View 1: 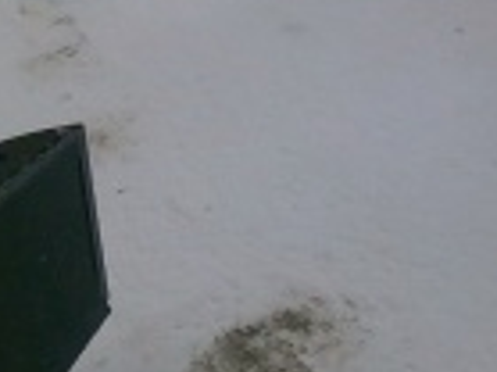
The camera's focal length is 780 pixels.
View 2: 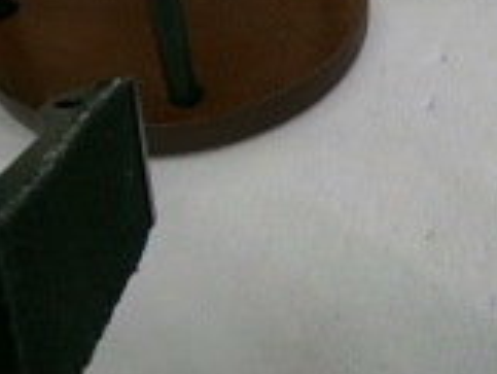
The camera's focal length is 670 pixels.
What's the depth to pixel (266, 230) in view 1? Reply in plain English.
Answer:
Pixel (266, 230) in view 1 sits 165 millimetres from the camera.
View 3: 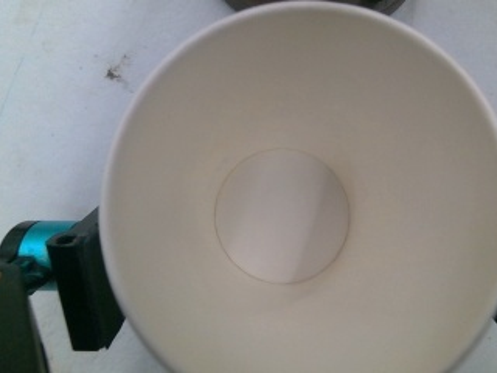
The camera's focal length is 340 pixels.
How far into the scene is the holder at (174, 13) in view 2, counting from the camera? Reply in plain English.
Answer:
The estimated depth of the holder at (174, 13) in view 2 from the camera is 135 millimetres.
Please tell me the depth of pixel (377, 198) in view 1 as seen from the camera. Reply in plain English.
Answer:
Along the camera's viewing axis, pixel (377, 198) in view 1 is 170 millimetres out.
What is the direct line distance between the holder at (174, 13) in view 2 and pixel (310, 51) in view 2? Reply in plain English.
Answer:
The distance of the holder at (174, 13) in view 2 from pixel (310, 51) in view 2 is about 39 millimetres.
